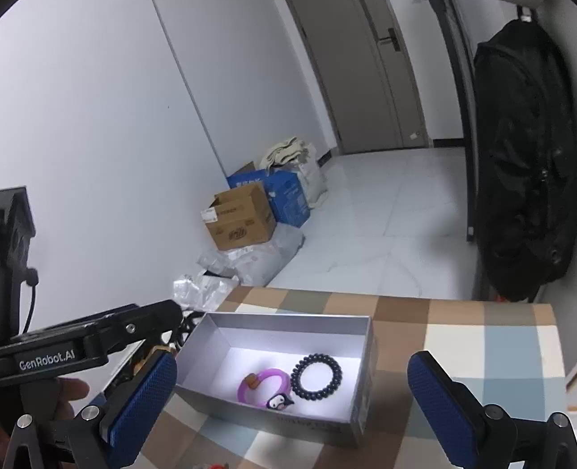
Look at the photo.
At what distance from the camera does point (515, 247) appear? Write numbers in words.
Thirty-two centimetres.
How far is point (210, 230) from point (406, 70)? Write numbers in words.
One hundred ninety-seven centimetres.
Could you figure out which of point (220, 64) and point (303, 435) is farther away?
Point (220, 64).
Quick one: depth of point (134, 118)? Write numbers in words.
Ninety-five centimetres.
In this picture, how far from the camera is point (343, 223)? Write numbers in words.
One hundred thirty-nine centimetres.
How far off is point (210, 230) from whoever took this picture? Write numbers in words.
One hundred twenty-one centimetres.
If I'm looking through this camera, how far away is point (406, 70)? Write numbers in words.
One hundred eighty-three centimetres.
Point (303, 435) from point (343, 223), distance? Write numbers in words.
One hundred twenty-six centimetres.
